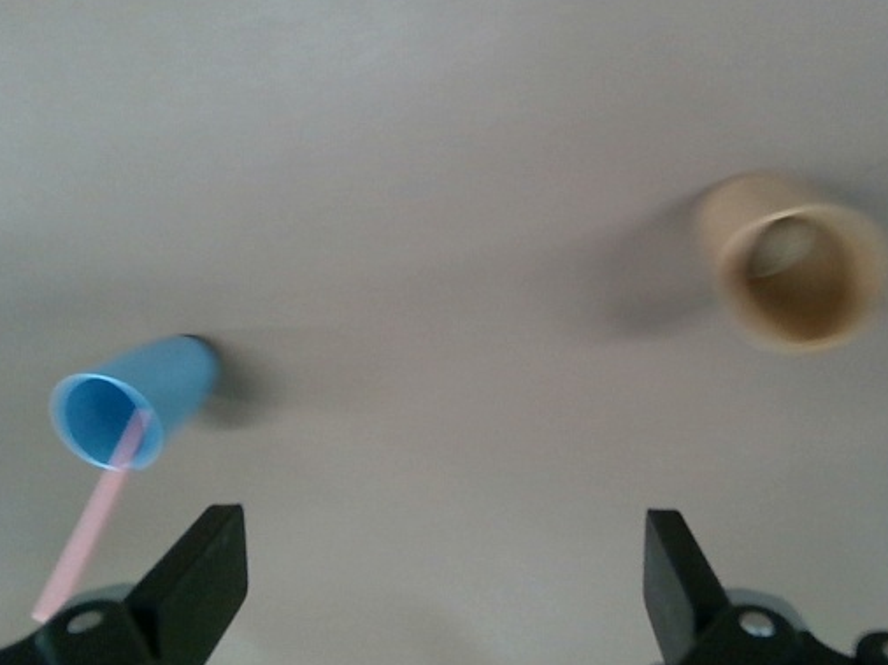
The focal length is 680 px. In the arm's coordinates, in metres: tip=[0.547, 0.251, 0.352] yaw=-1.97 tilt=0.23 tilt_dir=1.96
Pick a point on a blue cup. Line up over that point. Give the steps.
Blue cup: pixel (164, 379)
Where the gripper would land: (557, 226)
Error right in the image ~ -0.292 m
Error up in the image ~ -0.111 m
Image right, in the arm's axes = (cos(yaw), sin(yaw)) = (cos(-1.97), sin(-1.97)) = (-0.389, -0.921)
Image up, in the arm's axes = (-sin(yaw), cos(yaw)) = (0.921, -0.389)
Move = error right * image right + error up * image up = -0.292 * (-0.389, -0.921) + (-0.111) * (0.921, -0.389) = (0.011, 0.312) m
New position = tip + move = (0.547, 0.251) + (0.011, 0.312) = (0.558, 0.563) m
Length of the move = sqrt(0.011**2 + 0.312**2) = 0.312 m
Lined up before the move (within 0.02 m)? 0.312 >= 0.02, so no
